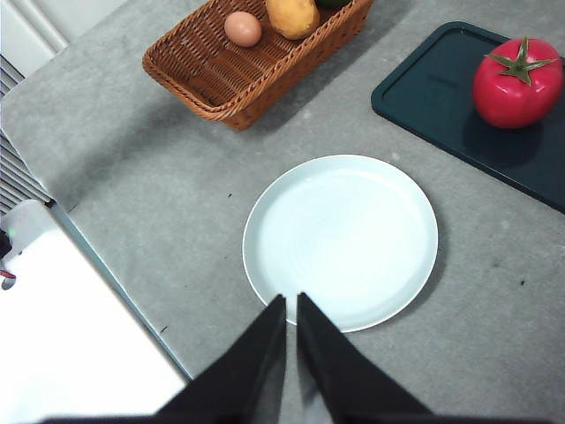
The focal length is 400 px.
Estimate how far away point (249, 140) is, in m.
0.489
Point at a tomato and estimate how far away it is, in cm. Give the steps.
Position in the image: (518, 81)
Edge pixels: (517, 39), (517, 127)
Size in the image = 127 − 39 = 88 px
Physical size ≈ 8.1 cm
Distance from the camera = focal length × physical size ÷ size in the image = 400 × 8.1 ÷ 88 = 36.8 cm
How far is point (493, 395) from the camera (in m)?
0.300
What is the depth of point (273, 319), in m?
0.103
